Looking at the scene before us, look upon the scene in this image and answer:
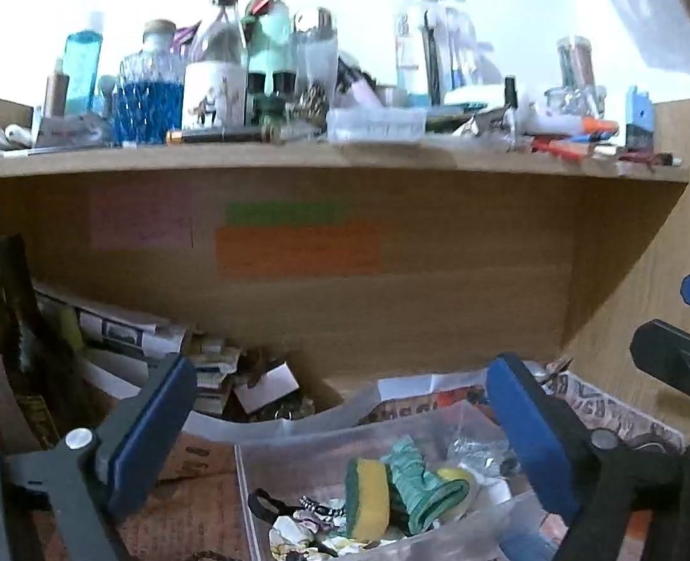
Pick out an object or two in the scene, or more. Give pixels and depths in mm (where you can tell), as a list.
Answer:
- rolled green cloth [422, 489]: 273 mm
- dark bottle [23, 348]: 239 mm
- wooden shelf [317, 160]: 249 mm
- yellow-and-green sponge [369, 499]: 260 mm
- clear bag [476, 454]
- small box [272, 383]: 441 mm

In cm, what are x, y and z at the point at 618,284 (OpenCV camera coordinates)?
(37.6, 1.3, 44.4)

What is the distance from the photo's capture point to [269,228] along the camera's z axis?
469mm

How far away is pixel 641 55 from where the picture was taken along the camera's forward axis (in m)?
0.366

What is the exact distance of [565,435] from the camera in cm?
7.3

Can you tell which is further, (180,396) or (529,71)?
(529,71)

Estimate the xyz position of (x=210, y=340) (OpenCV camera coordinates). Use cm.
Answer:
(-16.6, 7.6, 46.4)

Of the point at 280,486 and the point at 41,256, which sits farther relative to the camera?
the point at 41,256

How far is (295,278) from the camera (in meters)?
0.489

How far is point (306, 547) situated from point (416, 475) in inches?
4.18

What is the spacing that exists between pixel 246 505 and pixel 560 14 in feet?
2.541

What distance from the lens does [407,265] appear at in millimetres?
507

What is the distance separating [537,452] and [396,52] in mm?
444

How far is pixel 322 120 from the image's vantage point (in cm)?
27.0

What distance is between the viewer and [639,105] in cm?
33.3

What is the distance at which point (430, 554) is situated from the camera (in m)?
0.248

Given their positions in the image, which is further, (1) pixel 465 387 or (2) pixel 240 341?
(1) pixel 465 387

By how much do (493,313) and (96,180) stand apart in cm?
57.7
